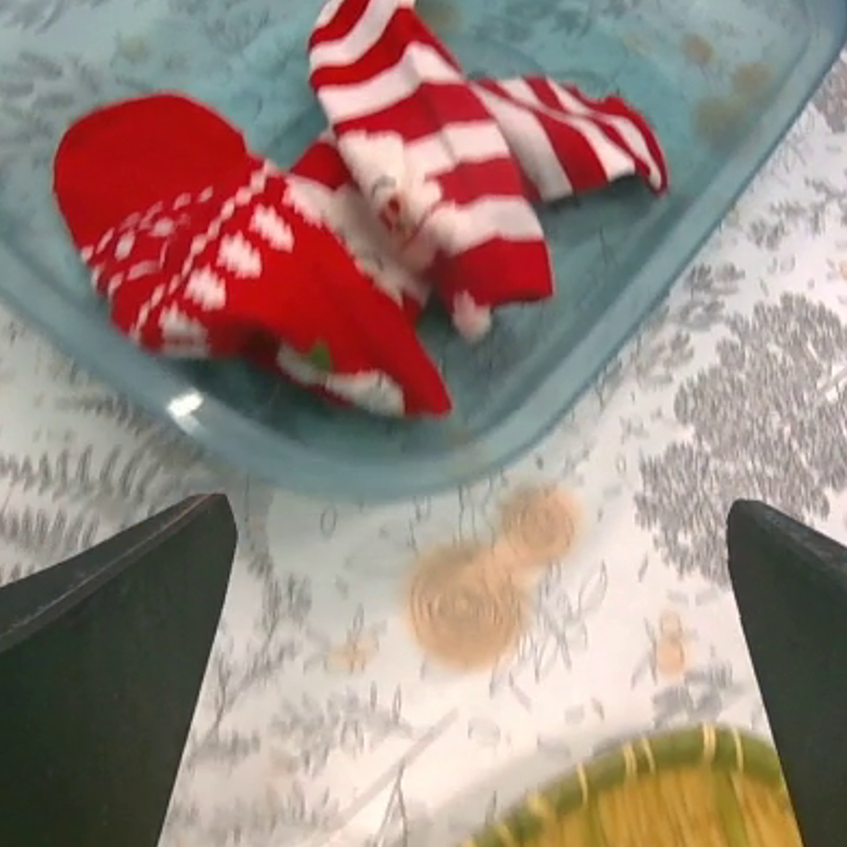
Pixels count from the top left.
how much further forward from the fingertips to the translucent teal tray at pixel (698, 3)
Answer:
about 39.2 centimeters
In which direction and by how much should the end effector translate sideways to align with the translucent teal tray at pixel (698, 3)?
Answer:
11.6 centimeters to the right
